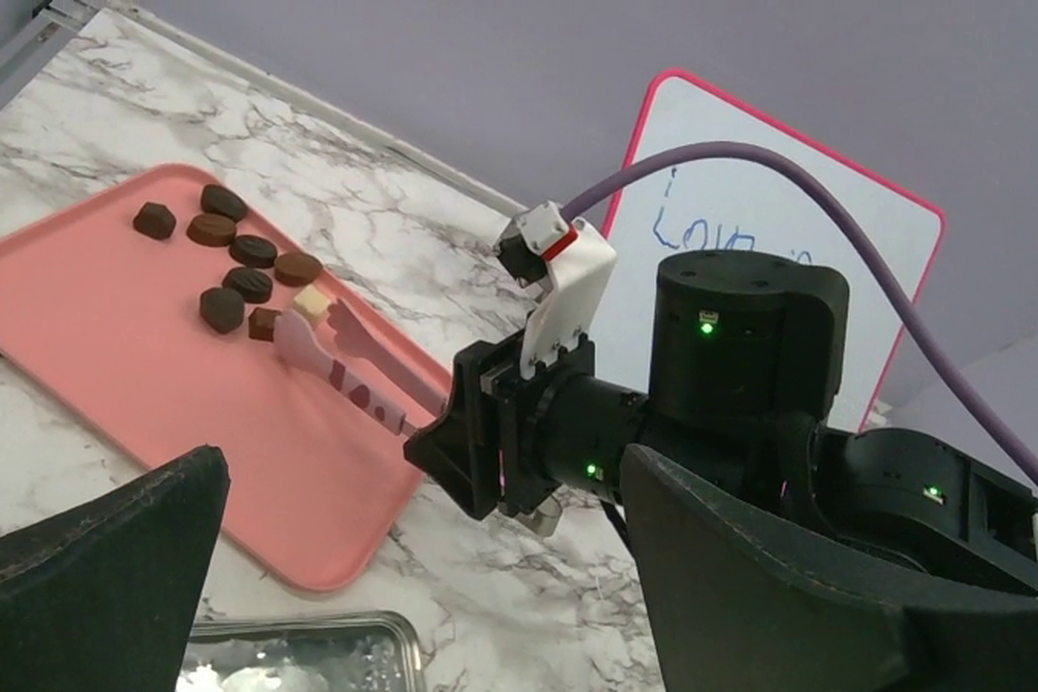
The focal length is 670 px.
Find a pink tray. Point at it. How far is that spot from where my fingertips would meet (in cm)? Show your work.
Where the fingertips would meet: pixel (421, 460), depth ≈ 14.9 cm
Pink tray: pixel (75, 292), depth ≈ 43.0 cm
Forward = object depth − fingertip depth = 43.0 − 14.9 = 28.1 cm
Right of the fingertips ≈ -23.9 cm
Down from the fingertips ≈ -7.3 cm
Distance = √(forward² + right² + down²) = √(28.1² + (-23.9)² + (-7.3)²) = 37.6 cm
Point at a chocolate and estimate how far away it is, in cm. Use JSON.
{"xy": [157, 221], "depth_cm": 47.4}
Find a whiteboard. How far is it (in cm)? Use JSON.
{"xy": [716, 203], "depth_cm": 56.9}
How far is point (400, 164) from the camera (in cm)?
69.2
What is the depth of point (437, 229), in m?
0.664
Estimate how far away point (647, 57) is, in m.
0.637
